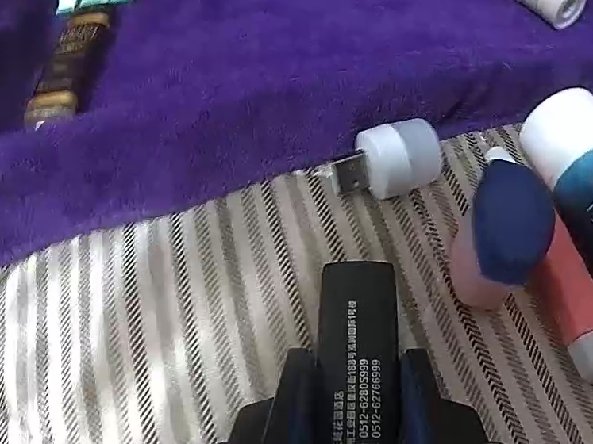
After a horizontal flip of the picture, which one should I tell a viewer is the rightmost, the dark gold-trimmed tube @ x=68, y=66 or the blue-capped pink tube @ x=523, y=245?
the dark gold-trimmed tube
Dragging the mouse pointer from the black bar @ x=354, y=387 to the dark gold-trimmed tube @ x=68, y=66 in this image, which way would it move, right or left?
left
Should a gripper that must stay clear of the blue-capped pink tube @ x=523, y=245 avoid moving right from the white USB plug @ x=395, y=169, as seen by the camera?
yes
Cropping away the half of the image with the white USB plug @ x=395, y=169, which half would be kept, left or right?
left
